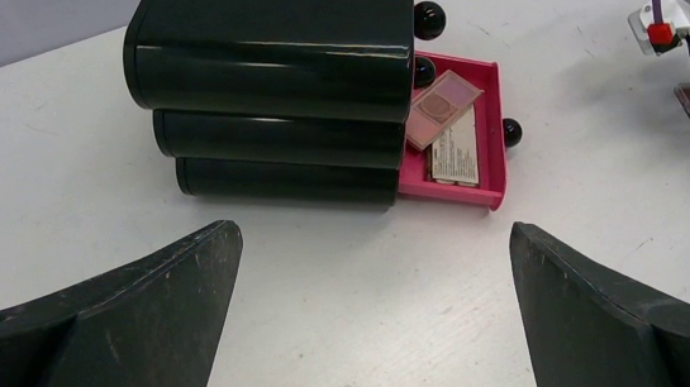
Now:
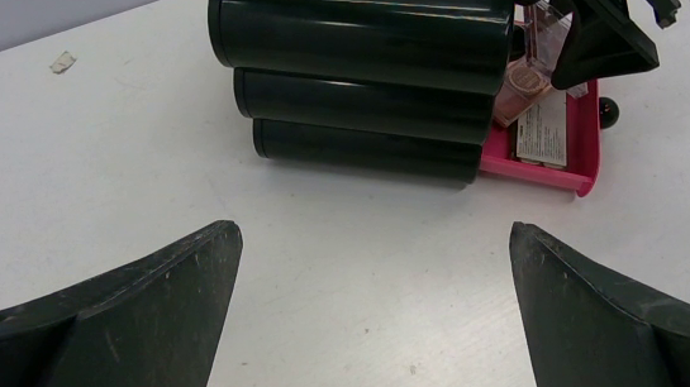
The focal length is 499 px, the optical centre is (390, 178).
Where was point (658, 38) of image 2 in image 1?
[553, 63]
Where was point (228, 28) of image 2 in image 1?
[144, 72]
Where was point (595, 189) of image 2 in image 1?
[505, 202]
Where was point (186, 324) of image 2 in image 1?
on the gripper
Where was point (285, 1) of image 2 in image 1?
[200, 45]
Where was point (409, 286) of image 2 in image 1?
[340, 308]
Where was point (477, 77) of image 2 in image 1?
[387, 108]
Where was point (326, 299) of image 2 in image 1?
[259, 329]
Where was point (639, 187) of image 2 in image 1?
[545, 198]
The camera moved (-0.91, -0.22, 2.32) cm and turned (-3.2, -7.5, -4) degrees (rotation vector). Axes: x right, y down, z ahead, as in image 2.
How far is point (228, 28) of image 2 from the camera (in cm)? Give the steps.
In image 1: (144, 72)
Lens distortion: small
With the camera's turn undone = (144, 72) rotated by (3.2, 7.5, 4) degrees = (226, 35)
Parallax in y = 35 - 28 = 7 px, too small to triangulate
Depth ≈ 31.4 cm
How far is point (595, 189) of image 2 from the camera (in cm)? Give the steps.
In image 1: (505, 202)
Lens distortion: small
With the camera's turn undone = (505, 202) rotated by (3.2, 7.5, 4) degrees = (575, 185)
Parallax in x = 575 - 595 = -20 px
Pixels from centre = 575 - 390 = 185 px
Depth = (focal length * move right - pixels from centre * move ahead) / parallax = (499 * (-0.91) - 185 * 2.32) / (-20) = (-454.09 - 429.2) / (-20) = -883.29 / (-20) = 44.2 cm
